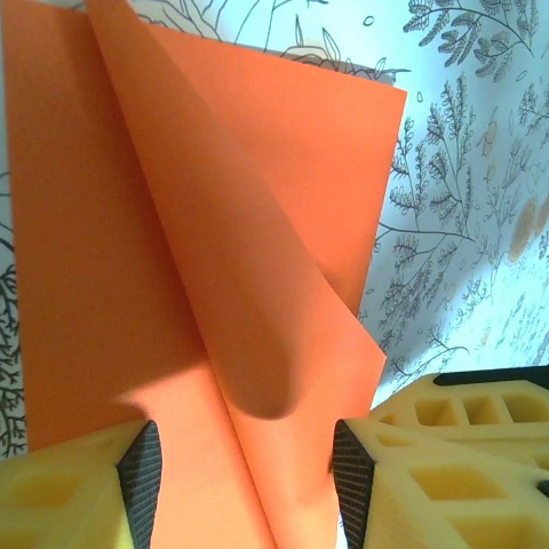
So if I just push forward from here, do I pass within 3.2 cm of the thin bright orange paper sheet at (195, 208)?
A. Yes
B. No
B
